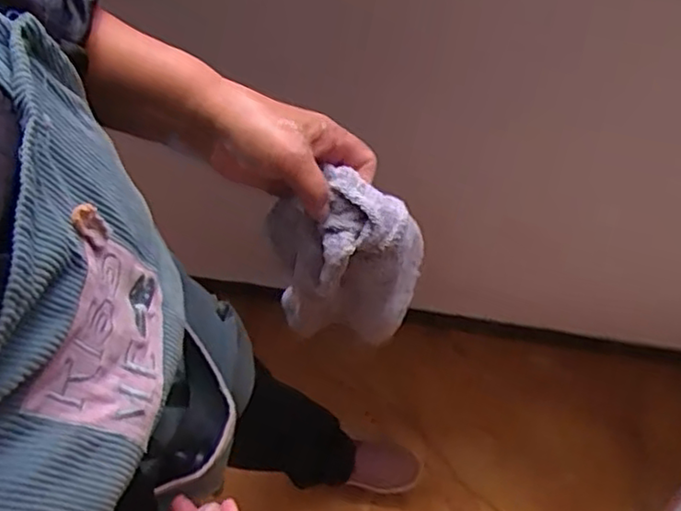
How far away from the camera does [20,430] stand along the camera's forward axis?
28.7 centimetres

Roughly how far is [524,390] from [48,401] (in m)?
1.124

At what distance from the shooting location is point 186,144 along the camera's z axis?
0.468 m

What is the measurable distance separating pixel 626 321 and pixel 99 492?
1.033m

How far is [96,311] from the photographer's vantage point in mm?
329

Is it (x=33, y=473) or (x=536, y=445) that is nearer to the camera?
(x=33, y=473)

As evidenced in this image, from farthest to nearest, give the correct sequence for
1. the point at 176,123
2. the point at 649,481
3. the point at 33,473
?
1. the point at 649,481
2. the point at 176,123
3. the point at 33,473

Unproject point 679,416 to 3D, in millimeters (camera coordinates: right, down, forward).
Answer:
(609, 290, 1211)

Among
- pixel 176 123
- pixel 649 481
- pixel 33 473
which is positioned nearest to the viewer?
pixel 33 473

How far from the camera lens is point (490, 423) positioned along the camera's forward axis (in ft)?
4.199

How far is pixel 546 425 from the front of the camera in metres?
1.270

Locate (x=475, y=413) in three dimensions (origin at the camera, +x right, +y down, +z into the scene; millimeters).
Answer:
(257, 301, 1286)

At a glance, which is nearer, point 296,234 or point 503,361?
point 296,234

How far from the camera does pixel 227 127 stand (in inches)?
17.54

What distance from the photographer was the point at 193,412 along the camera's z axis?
442 millimetres

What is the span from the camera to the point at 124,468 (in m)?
0.343

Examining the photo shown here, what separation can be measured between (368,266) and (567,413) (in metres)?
0.916

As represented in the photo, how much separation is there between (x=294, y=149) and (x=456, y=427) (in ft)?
3.117

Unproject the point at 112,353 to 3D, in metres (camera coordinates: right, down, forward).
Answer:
(-0.117, 0.050, 0.345)

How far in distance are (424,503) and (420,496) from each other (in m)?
0.013

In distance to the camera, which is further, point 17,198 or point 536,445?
point 536,445

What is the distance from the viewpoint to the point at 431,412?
50.38 inches

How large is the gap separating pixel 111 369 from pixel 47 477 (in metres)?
0.064
